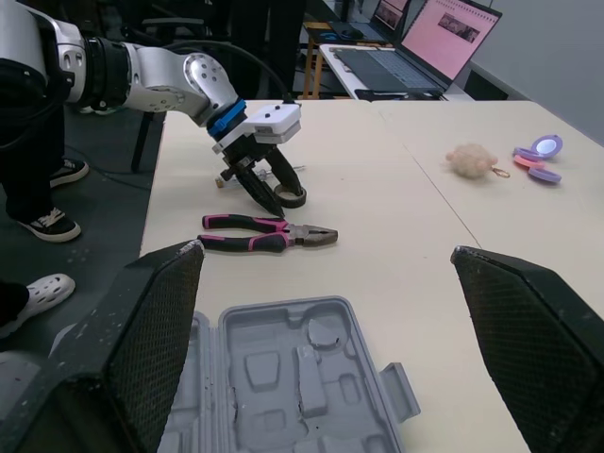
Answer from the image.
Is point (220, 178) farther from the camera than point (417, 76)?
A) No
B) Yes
A
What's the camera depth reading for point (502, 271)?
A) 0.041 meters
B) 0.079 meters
B
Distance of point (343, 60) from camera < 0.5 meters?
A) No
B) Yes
A
